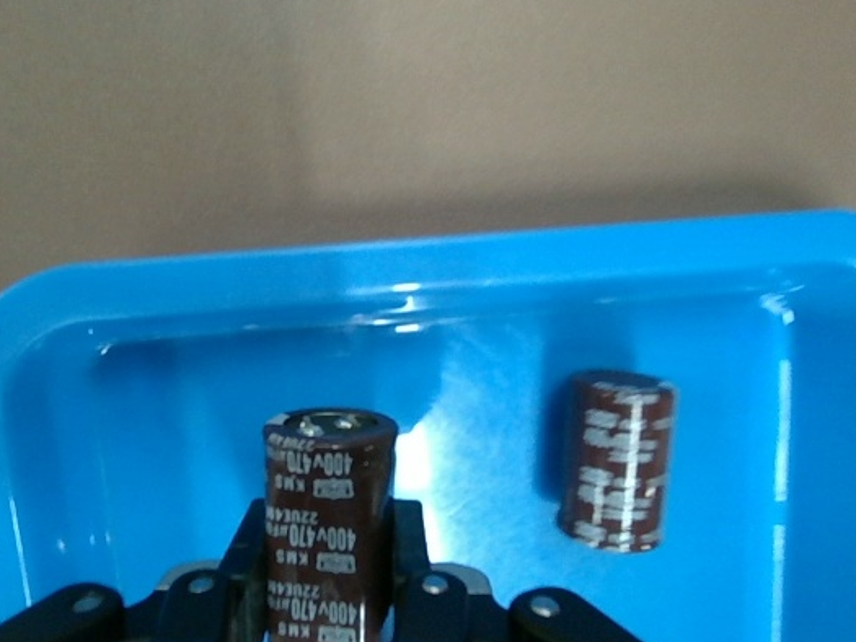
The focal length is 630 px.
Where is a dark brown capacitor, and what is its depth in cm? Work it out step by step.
Location: (330, 457)
Opposite edges: (268, 557), (388, 557)
Span in pixels = 388 - 268 = 120 px
True span ~ 2.5 cm
Depth = focal length * true span / span in pixels = 630 * 2.5 / 120 = 13.1 cm
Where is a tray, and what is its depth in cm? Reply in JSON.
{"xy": [116, 388], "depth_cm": 17.9}
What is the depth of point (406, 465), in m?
0.19
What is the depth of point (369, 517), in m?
0.13
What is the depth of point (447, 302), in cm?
17.2
